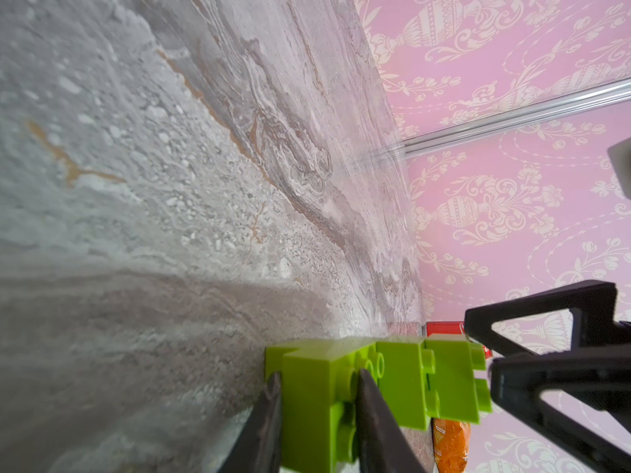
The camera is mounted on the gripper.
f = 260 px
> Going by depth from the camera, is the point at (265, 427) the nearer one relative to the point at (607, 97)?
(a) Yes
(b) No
a
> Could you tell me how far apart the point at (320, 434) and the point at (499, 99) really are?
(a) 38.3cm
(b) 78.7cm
b
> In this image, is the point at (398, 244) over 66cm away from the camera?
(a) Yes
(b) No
b
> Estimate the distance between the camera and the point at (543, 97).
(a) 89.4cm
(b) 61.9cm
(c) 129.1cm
b
